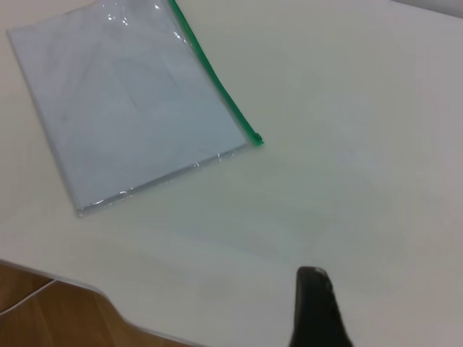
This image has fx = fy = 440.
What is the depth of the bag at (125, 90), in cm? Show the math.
Actual span: about 23.4 cm
Endpoints: (42, 123), (207, 59)
Span in pixels = sqrt((207 - 42)^2 + (123 - 59)^2) = 177 px
Distance from the camera = focal length * actual span / span in pixels = 440 * 23.4 / 177 = 58.2 cm
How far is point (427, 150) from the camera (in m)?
0.572
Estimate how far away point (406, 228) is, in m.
0.516
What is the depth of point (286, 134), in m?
0.568
